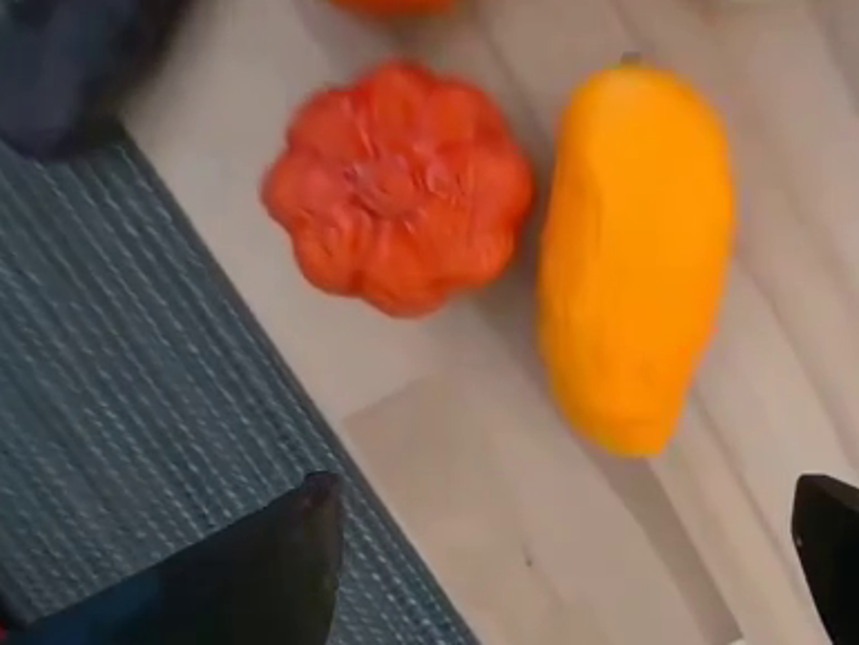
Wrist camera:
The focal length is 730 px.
1. will need to grip the yellow pepper near (634, 248), how wide is it
Give it in inches.
about 2.2in
2. How wide is the ribbed red-orange pepper near (396, 184), so I know how far to open the claw, in inches?
about 2.8in
3. Actual length of the yellow pepper near (634, 248), please. Give it in inches.
about 4.6in
